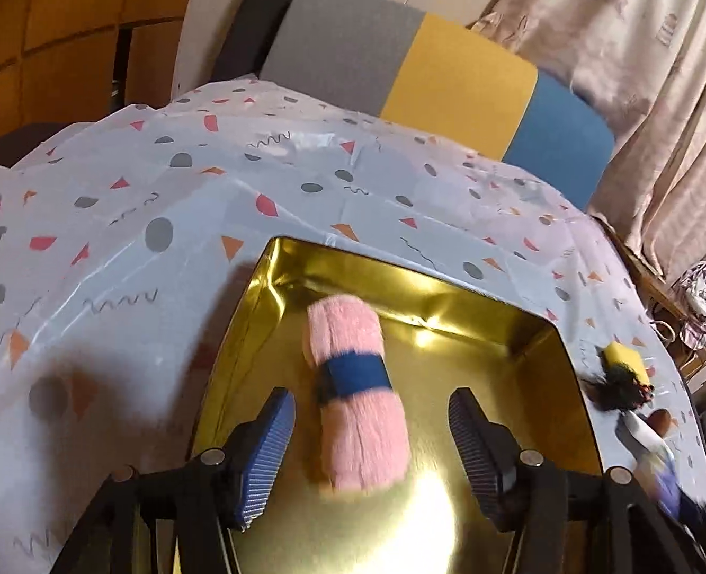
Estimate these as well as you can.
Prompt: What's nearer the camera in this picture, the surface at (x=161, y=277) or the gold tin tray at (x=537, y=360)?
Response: The surface at (x=161, y=277).

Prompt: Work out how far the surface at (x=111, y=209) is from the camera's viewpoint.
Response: About 265 mm.

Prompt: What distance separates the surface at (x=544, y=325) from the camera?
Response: About 277 mm.

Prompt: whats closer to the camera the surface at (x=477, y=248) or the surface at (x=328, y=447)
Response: The surface at (x=328, y=447).

